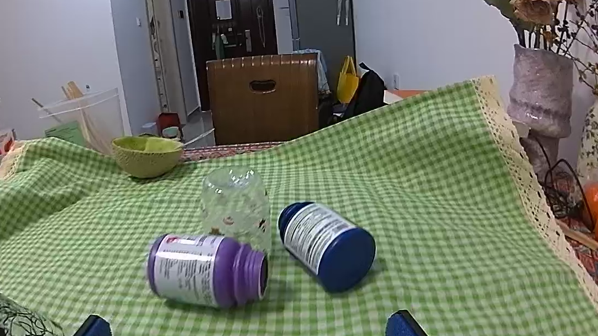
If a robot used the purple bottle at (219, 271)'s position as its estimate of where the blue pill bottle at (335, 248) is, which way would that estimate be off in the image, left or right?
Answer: left
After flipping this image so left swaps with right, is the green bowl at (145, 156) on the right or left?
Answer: right
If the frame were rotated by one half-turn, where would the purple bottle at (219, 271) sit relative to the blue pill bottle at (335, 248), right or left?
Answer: right
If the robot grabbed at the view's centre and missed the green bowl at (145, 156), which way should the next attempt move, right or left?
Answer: left
